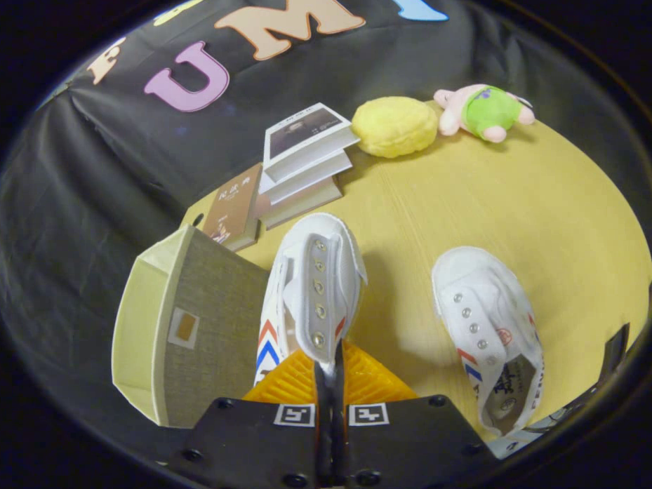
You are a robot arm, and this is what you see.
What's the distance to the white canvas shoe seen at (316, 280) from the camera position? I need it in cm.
roughly 12.8 centimetres
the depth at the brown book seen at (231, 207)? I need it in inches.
roughly 19.5 inches
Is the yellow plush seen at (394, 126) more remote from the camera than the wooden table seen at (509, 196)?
yep
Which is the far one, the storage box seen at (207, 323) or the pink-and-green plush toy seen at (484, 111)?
the pink-and-green plush toy
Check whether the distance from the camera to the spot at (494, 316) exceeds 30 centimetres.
nope
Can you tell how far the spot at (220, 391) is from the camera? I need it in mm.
roughly 179 millimetres
